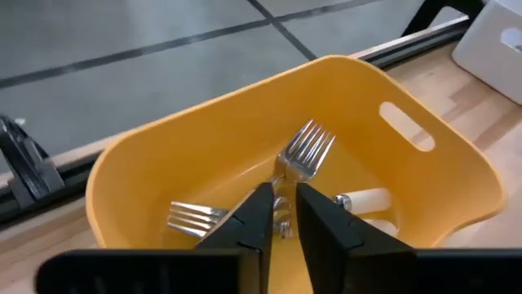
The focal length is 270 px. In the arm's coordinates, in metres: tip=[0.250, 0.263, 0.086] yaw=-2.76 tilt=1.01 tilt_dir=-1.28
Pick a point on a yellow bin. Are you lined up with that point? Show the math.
Yellow bin: pixel (194, 158)
Where the gripper would land if lowered straight down: (259, 257)
Gap right in the picture ≈ -0.049 m
Gap up in the picture ≈ 0.050 m
Picture right, in the arm's axes = (cos(yaw), sin(yaw)) = (cos(-2.76), sin(-2.76)) = (-0.928, -0.372)
Picture up, in the arm's axes = (-sin(yaw), cos(yaw)) = (0.372, -0.928)
Move = gap right · picture right + gap up · picture up = -0.049 · (-0.928, -0.372) + 0.050 · (0.372, -0.928) = (0.064, -0.028) m
Target = tip + move = (0.250, 0.263) + (0.064, -0.028) = (0.314, 0.235) m
Distance to move = √(0.064² + (-0.028)²) = 0.070 m
Lined up (within 0.02 m)? 0.070 ≥ 0.02, so no
